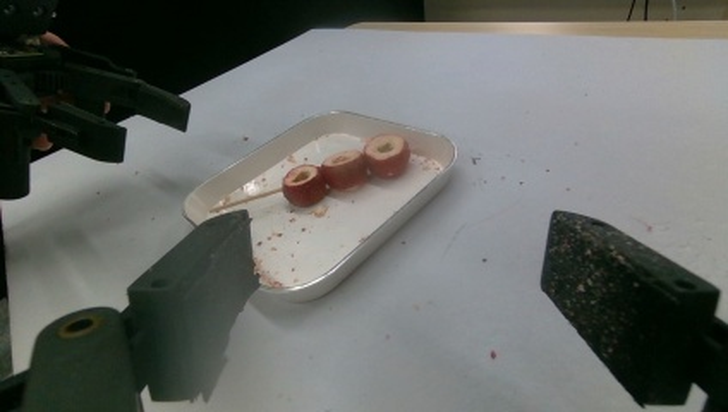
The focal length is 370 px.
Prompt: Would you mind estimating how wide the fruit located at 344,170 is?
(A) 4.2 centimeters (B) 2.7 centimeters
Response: B

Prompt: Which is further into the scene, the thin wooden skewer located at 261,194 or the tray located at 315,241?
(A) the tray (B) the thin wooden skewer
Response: B

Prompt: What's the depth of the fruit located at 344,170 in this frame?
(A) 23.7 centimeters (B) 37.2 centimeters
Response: A

